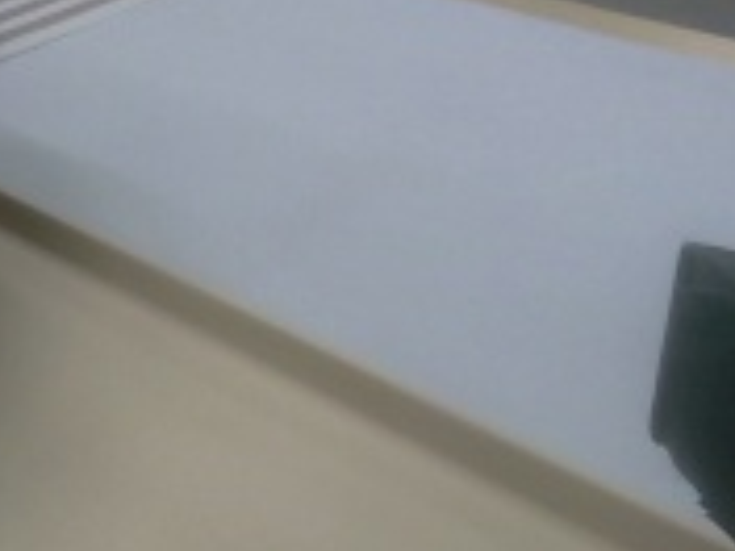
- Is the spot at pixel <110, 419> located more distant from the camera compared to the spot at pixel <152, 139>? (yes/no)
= No.
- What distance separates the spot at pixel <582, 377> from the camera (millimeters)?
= 266
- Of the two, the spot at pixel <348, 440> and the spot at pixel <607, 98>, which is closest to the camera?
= spot at pixel <348, 440>
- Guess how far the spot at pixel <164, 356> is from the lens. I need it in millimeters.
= 247
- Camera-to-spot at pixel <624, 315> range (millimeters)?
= 292
